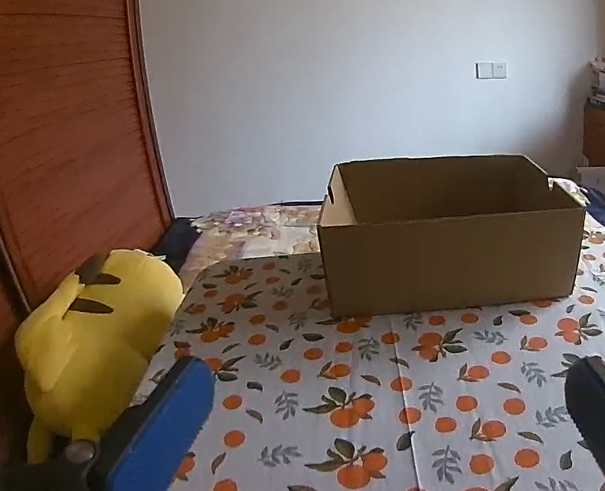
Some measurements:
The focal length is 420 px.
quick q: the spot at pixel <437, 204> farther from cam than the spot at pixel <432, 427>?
Yes.

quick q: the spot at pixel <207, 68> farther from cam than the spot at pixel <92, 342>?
Yes.

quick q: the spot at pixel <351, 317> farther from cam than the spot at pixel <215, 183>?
No.

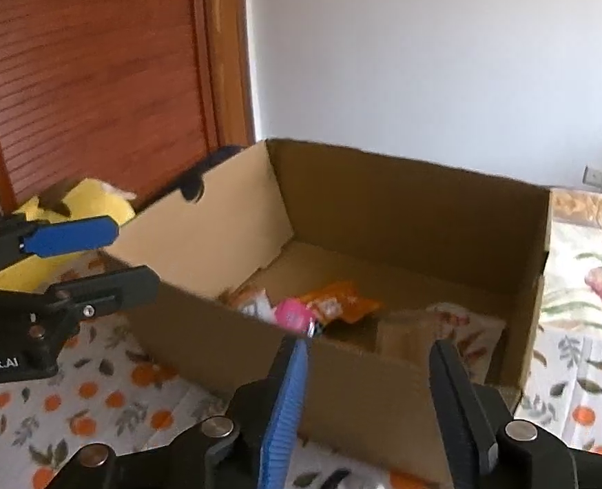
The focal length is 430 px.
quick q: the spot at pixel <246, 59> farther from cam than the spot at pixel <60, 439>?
Yes.

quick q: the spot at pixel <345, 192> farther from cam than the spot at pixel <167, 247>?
Yes.

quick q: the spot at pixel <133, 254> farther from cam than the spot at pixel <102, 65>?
No.

